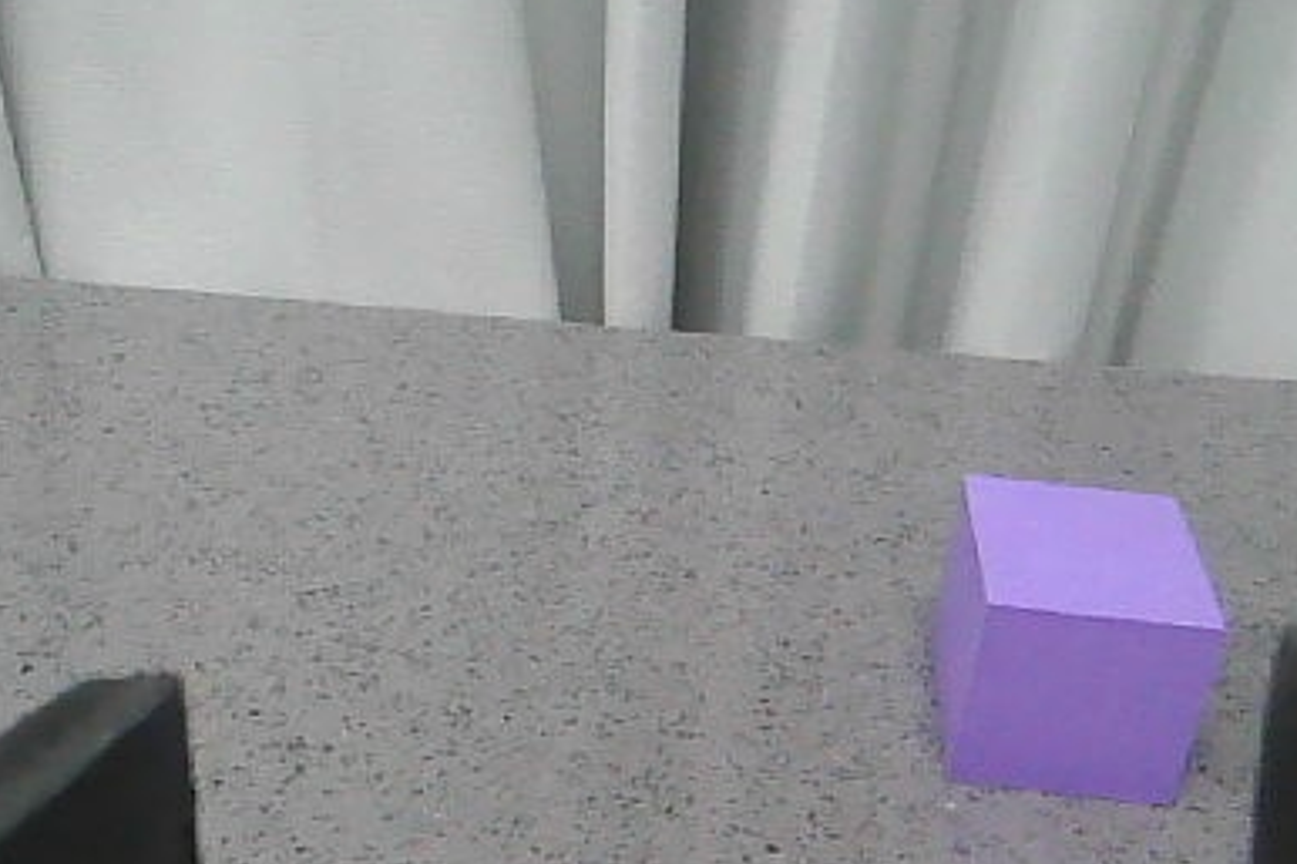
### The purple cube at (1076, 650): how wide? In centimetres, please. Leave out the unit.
7.8

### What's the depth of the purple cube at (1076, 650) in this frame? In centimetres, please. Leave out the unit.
41.7

